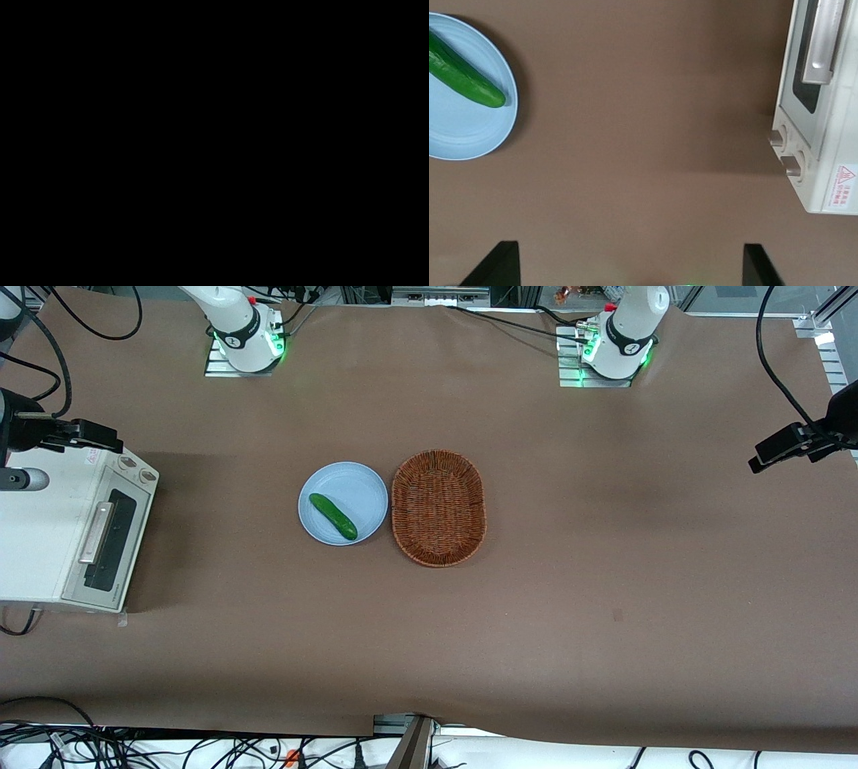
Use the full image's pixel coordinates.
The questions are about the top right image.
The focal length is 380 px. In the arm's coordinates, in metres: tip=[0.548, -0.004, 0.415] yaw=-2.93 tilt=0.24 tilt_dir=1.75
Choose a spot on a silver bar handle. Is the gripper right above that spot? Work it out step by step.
Silver bar handle: at (832, 7)
Going straight down, the gripper lands at: (657, 44)
Offset right in the picture ≈ 0.163 m
Offset up in the picture ≈ 0.066 m
Picture right, in the arm's axes = (cos(yaw), sin(yaw)) = (cos(-2.93), sin(-2.93)) = (-0.978, -0.210)
Picture up, in the arm's axes = (-sin(yaw), cos(yaw)) = (0.210, -0.978)
Move = offset right × picture right + offset up × picture up = 0.163 × (-0.978, -0.210) + 0.066 × (0.210, -0.978) = (-0.146, -0.099) m
New position = tip + move = (0.548, -0.004) + (-0.146, -0.099) = (0.402, -0.103) m
Distance to move = √((-0.146)² + (-0.099)²) = 0.176 m
Lined up (within 0.02 m)? 0.176 ≥ 0.02, so no
